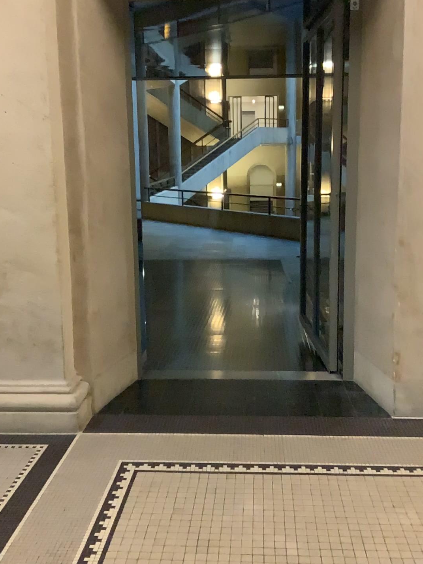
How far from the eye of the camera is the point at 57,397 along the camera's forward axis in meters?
3.64

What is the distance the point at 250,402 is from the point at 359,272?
3.63ft

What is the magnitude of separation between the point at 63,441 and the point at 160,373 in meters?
1.21

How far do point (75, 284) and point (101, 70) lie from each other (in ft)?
4.21

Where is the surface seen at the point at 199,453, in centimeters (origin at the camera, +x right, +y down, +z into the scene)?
(-6, 88, 333)

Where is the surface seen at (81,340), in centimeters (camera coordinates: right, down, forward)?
(-77, 35, 378)

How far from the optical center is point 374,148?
3821 mm

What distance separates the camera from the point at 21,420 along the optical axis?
3635mm

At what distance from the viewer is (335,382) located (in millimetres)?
4360

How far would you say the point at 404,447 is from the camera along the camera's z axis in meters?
3.32

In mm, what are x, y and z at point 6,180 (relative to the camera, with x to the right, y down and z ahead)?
(-1127, -559, 3467)

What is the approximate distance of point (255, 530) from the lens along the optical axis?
2.66 metres

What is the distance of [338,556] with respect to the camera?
2.48 metres

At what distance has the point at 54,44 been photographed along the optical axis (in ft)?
10.9

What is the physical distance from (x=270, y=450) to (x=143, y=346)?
1913 millimetres

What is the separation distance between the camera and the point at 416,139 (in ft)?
11.2

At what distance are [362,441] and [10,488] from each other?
1.79 metres

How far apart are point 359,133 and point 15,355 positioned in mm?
2491
